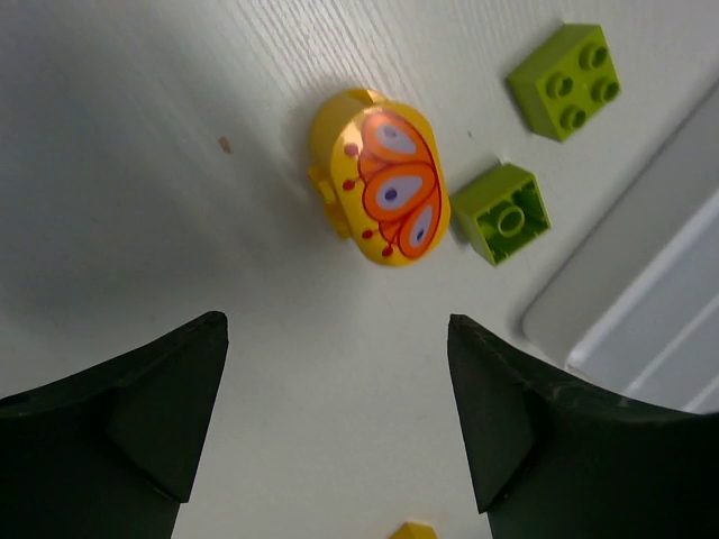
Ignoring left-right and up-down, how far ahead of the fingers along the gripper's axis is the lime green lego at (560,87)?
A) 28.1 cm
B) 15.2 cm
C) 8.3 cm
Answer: C
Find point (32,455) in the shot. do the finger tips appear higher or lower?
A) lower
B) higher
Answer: B
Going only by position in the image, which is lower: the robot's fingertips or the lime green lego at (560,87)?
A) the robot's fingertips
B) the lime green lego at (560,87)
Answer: A
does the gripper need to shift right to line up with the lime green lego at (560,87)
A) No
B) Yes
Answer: B
